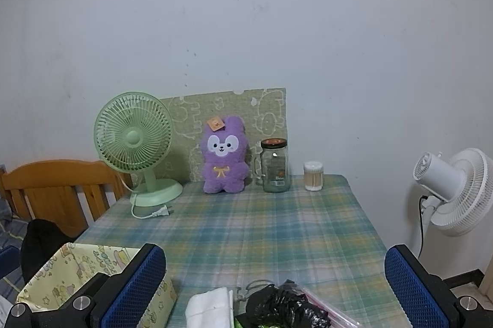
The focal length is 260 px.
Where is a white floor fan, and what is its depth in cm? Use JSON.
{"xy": [461, 184], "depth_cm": 64.0}
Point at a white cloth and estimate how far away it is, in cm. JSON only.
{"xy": [209, 315], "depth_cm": 29.1}
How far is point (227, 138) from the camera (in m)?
0.740
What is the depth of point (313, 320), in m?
0.273
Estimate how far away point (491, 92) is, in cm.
74.3
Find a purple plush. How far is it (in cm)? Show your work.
Location: (224, 148)
Edge pixels: (223, 128), (227, 191)
Size in pixels = √((227 − 223)² + (191 − 128)²) = 63 px
Real size ≈ 18.4 cm
Depth = focal length × real size ÷ size in pixels = 260 × 18.4 ÷ 63 = 75.9 cm
